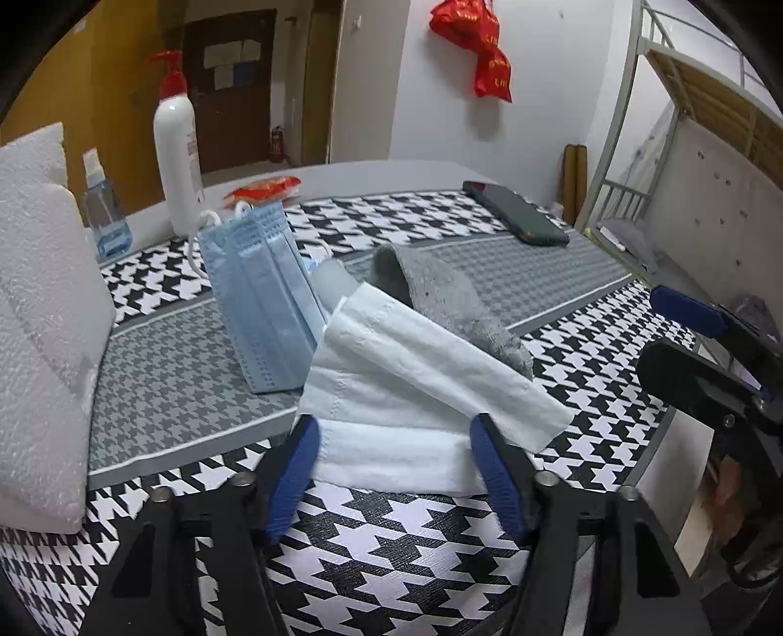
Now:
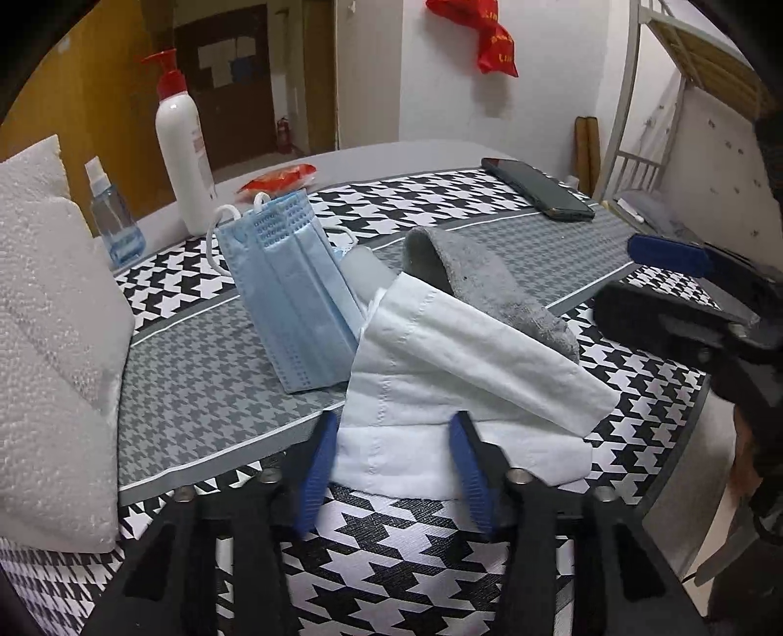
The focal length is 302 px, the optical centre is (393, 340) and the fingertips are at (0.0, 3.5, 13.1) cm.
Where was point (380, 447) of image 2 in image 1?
[333, 440]
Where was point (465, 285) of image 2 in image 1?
[426, 300]
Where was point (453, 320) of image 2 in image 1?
[408, 329]
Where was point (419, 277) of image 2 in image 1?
[381, 288]
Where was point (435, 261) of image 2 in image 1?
[399, 277]
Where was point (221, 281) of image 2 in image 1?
[200, 283]
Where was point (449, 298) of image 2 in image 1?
[407, 309]
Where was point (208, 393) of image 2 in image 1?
[179, 388]
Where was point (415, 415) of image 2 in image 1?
[367, 415]
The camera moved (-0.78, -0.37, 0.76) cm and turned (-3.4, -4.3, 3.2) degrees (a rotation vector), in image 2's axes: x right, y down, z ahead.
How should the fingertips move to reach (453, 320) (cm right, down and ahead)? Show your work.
Same point in image 1: (408, 329)
Lens distortion: small
With the camera's turn undone = (408, 329) rotated by (3.4, 4.3, -3.2) degrees = (430, 309)
Parallax in x = 430 - 453 = -23 px
Pixels from centre = 430 - 393 = 37 px
Depth = (focal length · move right - pixels from centre · move ahead) / parallax = (302 · (-0.78) - 37 · 0.76) / (-23) = (-235.56 - 28.12) / (-23) = -263.68 / (-23) = 11.5 cm
Right of the camera = (x - centre x) · depth / focal length = (453 - 393) · 11.5 / 302 = 2.3 cm
Down from the camera = (y - centre y) · depth / focal length = (320 - 340) · 11.5 / 302 = -0.8 cm
From the fingertips = (right, down, depth) - fingertips = (2.3, -0.8, 11.5) - (0.0, 3.5, 13.1) = (2.3, -4.3, -1.6) cm
Between the fingers? no
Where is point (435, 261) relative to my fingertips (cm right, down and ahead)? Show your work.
Same point in image 1: (399, 277)
Lens distortion: too large to triangulate
Depth by eye ≈ 14.2 cm
Right of the camera = (x - centre x) · depth / focal length = (435 - 393) · 14.2 / 302 = 2.0 cm
Down from the camera = (y - centre y) · depth / focal length = (261 - 340) · 14.2 / 302 = -3.7 cm
From the fingertips = (right, down, depth) - fingertips = (2.0, -3.7, 14.2) - (0.0, 3.5, 13.1) = (2.0, -7.2, 1.1) cm
Between the fingers? no
